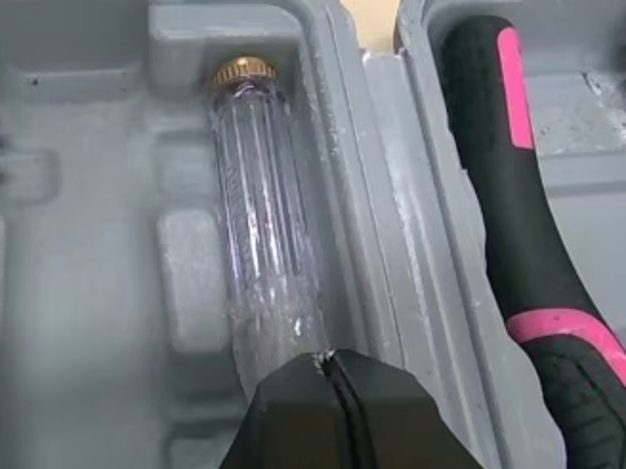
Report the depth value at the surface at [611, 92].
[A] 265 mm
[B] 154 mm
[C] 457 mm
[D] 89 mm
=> [B]
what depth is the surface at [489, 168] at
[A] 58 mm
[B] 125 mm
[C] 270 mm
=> [B]
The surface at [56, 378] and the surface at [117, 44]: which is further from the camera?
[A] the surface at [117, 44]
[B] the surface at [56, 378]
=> [A]
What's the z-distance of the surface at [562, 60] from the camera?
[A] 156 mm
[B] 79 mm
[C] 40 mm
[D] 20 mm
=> [A]
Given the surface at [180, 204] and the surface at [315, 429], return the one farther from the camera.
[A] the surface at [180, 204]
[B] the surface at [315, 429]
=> [A]
